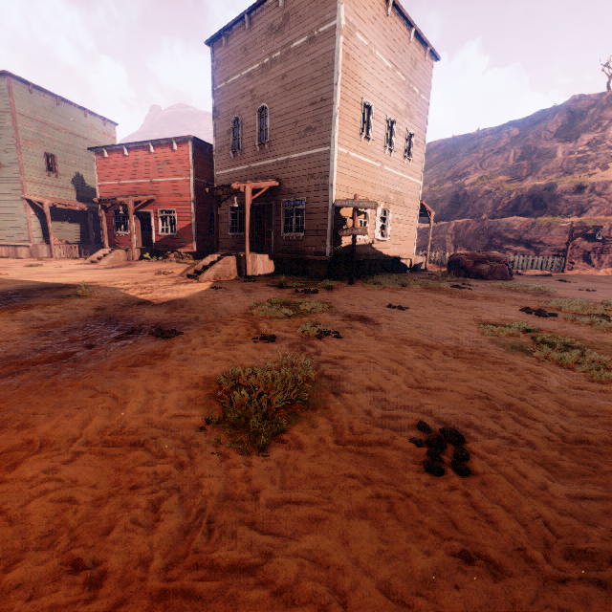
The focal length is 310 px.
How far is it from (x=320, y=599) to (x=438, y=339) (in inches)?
186

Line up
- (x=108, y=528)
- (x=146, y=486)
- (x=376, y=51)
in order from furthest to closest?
1. (x=376, y=51)
2. (x=146, y=486)
3. (x=108, y=528)

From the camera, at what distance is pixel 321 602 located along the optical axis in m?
1.40

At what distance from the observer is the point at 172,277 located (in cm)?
1233

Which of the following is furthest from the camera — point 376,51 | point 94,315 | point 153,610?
point 376,51

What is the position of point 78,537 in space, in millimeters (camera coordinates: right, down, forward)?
(-1225, 1251, 1650)

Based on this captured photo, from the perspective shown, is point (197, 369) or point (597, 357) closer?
point (197, 369)

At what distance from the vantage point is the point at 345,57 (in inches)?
430

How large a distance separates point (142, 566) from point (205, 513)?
0.37 m

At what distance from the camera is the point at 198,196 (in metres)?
17.9

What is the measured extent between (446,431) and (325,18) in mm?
13855

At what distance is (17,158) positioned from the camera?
19484 millimetres

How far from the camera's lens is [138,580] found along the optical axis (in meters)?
1.47

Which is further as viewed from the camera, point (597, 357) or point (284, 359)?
point (597, 357)

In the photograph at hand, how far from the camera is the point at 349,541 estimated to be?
170 cm

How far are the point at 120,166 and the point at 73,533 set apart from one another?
891 inches

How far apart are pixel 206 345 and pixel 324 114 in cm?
1038

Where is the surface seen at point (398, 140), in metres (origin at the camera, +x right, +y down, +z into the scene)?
(4.37, -7.86, 14.50)

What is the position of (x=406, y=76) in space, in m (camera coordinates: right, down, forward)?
(4.66, -10.62, 14.12)

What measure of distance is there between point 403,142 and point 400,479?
16.2 metres

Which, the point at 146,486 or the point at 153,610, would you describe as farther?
the point at 146,486

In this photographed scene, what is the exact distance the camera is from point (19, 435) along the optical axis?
2.49 meters

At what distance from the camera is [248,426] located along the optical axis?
2.66 meters
